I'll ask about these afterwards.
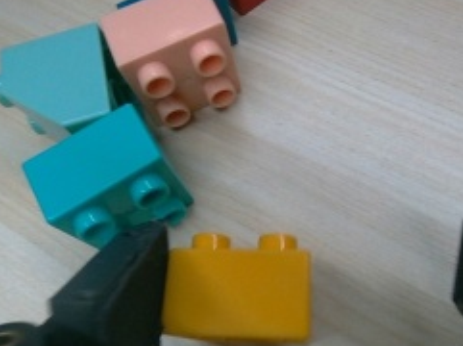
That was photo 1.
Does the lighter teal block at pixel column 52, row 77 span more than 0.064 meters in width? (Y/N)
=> N.
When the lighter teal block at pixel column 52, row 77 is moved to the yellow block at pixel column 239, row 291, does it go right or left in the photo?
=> Right.
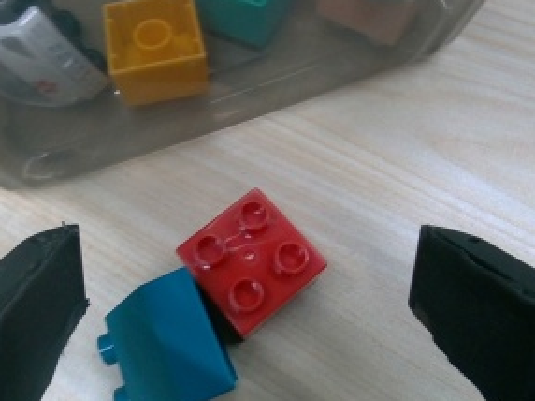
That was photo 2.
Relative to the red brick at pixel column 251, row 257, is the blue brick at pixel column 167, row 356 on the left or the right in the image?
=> Left.
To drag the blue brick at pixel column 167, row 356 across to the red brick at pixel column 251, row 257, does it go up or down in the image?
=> Up.
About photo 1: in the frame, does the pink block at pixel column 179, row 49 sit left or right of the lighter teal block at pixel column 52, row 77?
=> Right.
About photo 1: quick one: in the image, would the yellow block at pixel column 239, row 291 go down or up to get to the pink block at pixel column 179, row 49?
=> Up.
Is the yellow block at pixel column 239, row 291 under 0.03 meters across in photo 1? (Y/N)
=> Y.
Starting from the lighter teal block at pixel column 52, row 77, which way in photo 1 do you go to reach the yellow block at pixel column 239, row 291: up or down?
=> Down.
